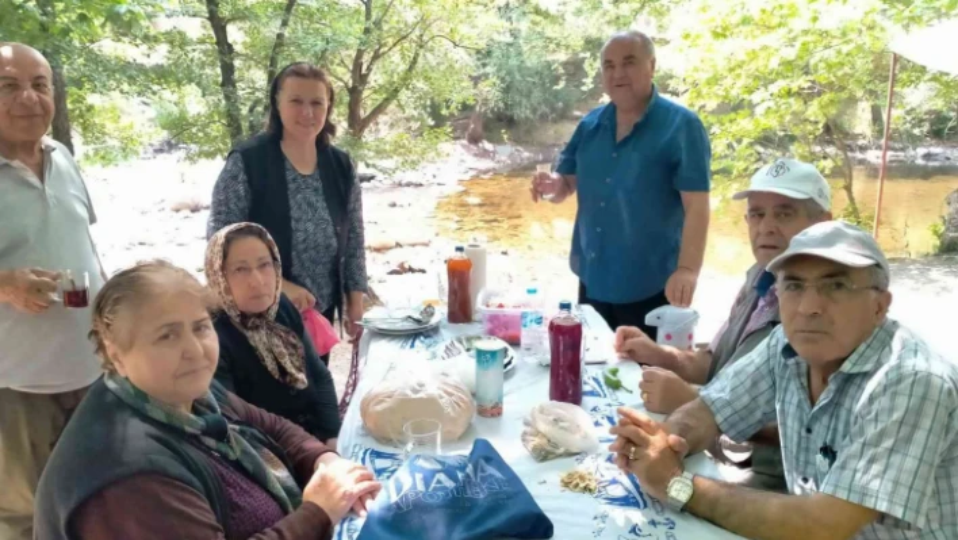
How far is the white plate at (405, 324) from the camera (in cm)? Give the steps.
Endpoints: (362, 326), (440, 322)
True size ≈ 25.4 cm
Size in the image = sqrt((440 - 362)^2 + (326 - 322)^2) = 78 px
Focal length ≈ 700 px
Distance from the camera = focal length * true size / size in the image = 700 * 25.4 / 78 = 227.9 cm
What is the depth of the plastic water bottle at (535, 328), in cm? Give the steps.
Endpoints: (530, 286), (535, 361)
True size ≈ 22.8 cm
Size in the image = sqrt((535 - 530)^2 + (361 - 286)^2) = 75 px
Distance from the camera = focal length * true size / size in the image = 700 * 22.8 / 75 = 212.8 cm
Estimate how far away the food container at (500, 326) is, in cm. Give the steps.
Endpoints: (478, 315), (521, 315)
True size ≈ 13.6 cm
Size in the image = 521 - 478 = 43 px
Distance from the camera = focal length * true size / size in the image = 700 * 13.6 / 43 = 221.4 cm
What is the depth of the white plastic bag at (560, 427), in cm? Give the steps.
Endpoints: (521, 436), (597, 436)
True size ≈ 17.0 cm
Size in the image = 597 - 521 = 76 px
Distance from the camera = focal length * true size / size in the image = 700 * 17.0 / 76 = 156.6 cm
